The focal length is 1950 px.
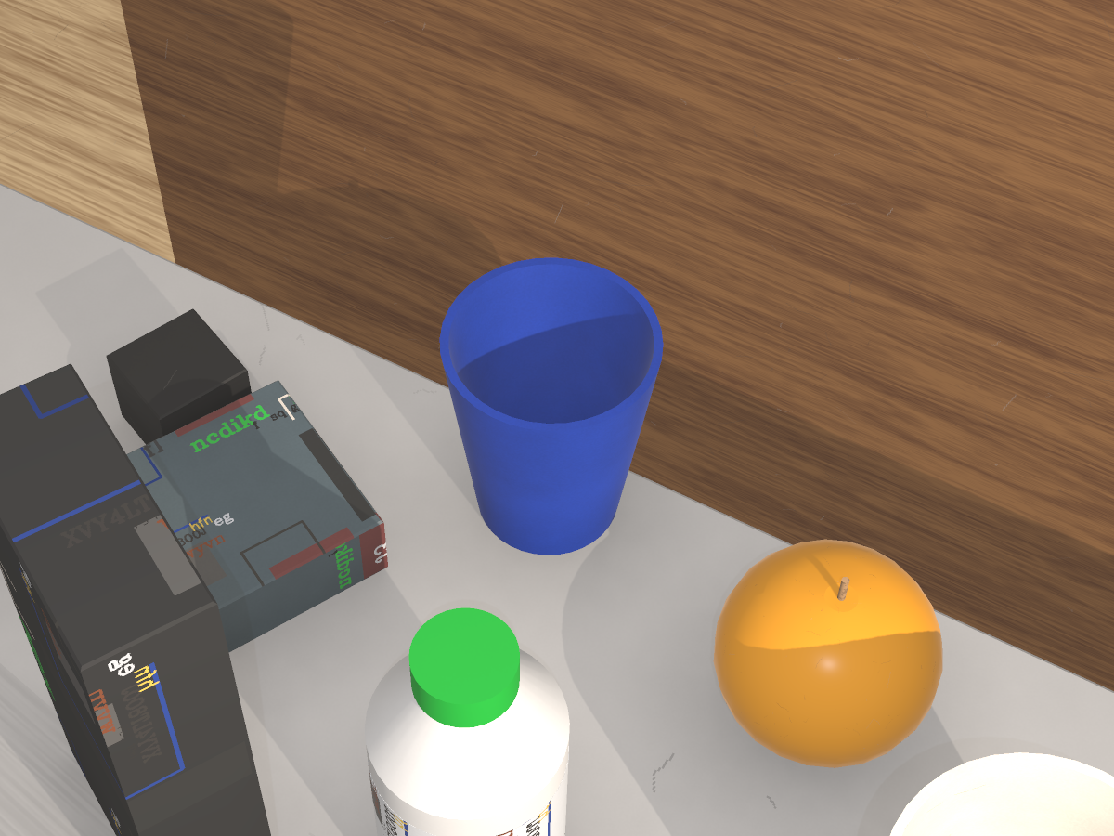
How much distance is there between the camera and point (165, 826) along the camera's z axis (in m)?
0.537

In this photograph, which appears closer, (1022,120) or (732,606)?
(732,606)

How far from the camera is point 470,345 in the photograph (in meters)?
0.671

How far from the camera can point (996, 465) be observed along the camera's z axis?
1000 mm

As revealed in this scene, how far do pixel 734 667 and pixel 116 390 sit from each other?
257mm

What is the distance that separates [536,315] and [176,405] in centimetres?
13.2

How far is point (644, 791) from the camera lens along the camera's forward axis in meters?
0.647

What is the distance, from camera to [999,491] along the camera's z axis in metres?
1.014

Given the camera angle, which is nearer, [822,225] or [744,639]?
[744,639]

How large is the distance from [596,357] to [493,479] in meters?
0.061

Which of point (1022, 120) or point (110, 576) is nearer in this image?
point (110, 576)

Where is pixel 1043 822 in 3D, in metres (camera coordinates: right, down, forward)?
(0.140, 0.116, 0.561)

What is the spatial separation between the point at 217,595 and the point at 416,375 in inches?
5.36

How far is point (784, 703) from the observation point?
2.003 feet

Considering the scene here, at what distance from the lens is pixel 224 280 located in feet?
4.106

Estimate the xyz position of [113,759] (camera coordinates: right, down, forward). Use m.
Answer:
(-0.113, 0.087, 0.497)

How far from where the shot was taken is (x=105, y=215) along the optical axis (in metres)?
1.808

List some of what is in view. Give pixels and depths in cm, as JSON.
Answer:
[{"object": "bottle", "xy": [468, 736], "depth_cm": 53.3}, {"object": "box", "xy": [263, 511], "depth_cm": 67.6}]
